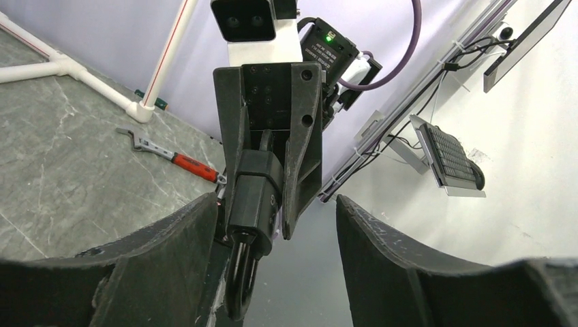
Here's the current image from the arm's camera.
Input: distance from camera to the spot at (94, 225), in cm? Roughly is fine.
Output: around 44 centimeters
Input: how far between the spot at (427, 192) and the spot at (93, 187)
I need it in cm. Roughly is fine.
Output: around 110 centimeters
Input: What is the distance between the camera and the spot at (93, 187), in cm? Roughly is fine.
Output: around 48 centimeters
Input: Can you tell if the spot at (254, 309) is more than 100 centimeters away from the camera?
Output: no
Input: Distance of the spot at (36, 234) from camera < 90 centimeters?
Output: yes
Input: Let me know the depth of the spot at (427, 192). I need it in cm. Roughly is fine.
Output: around 116 centimeters
